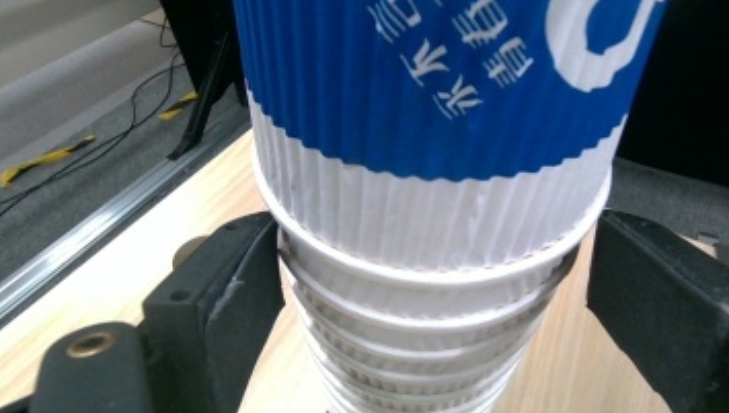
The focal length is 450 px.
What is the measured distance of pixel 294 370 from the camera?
1.105ft

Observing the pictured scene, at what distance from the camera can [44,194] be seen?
4.400 ft

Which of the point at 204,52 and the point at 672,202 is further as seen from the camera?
the point at 204,52

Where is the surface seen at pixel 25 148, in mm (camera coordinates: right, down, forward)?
(-1076, -183, 1473)

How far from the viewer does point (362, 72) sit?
2.05 inches

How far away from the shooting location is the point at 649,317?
2.93 inches

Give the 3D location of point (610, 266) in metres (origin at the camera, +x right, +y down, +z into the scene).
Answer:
(0.050, 0.012, 0.087)

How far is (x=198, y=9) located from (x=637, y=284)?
146.9 centimetres

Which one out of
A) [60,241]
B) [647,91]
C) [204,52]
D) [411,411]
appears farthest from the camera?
[204,52]

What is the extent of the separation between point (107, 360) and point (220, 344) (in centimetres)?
1.6

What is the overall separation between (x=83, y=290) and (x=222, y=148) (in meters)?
1.141

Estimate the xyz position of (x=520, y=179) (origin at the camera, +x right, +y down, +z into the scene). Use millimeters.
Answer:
(21, -4, 59)

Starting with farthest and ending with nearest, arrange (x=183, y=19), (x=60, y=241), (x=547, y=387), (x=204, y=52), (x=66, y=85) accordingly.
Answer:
(x=66, y=85)
(x=204, y=52)
(x=183, y=19)
(x=60, y=241)
(x=547, y=387)

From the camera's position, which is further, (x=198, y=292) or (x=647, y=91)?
(x=647, y=91)

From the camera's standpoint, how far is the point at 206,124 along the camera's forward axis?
61.28 inches

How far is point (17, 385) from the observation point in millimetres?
333

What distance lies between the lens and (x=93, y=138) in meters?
1.507

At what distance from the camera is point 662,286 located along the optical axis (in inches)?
2.79

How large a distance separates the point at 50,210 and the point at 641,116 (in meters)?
1.662

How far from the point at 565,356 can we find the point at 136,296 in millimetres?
354

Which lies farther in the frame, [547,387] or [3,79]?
[3,79]

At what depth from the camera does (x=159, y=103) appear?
5.387ft

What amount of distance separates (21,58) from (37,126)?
263mm
